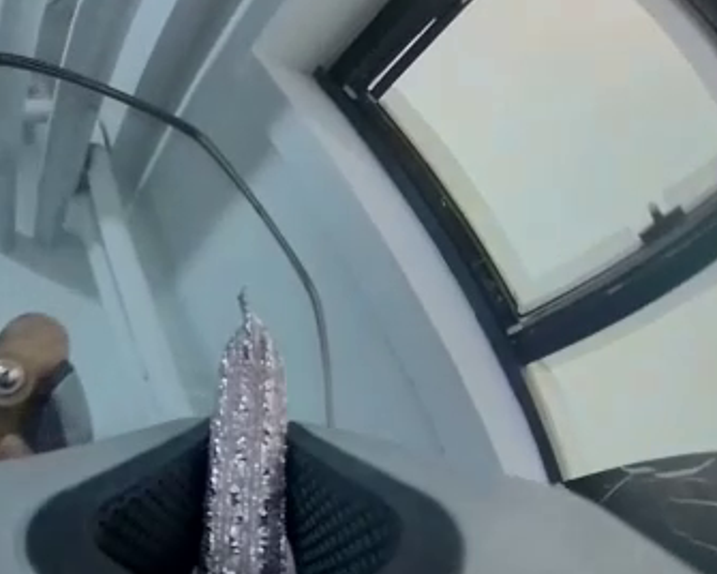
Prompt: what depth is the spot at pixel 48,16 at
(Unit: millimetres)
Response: 729

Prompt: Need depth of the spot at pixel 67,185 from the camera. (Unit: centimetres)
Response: 73.8

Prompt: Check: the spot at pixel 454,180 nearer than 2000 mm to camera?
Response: Yep.

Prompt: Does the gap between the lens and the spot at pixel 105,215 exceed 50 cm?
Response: Yep.

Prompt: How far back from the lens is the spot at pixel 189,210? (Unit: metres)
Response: 0.841

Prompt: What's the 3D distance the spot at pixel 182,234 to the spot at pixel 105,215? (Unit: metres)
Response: 0.249

